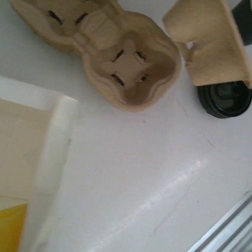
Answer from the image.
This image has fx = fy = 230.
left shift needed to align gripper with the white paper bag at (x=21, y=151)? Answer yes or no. Yes
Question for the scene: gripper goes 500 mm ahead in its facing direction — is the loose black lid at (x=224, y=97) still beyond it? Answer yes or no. No
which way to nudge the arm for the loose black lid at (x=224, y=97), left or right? Right
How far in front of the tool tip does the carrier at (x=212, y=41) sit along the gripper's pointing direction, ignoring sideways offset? About 110 mm
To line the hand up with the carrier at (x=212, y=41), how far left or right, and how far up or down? Right 39 mm, up 56 mm
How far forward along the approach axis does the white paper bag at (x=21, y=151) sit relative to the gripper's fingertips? About 185 mm
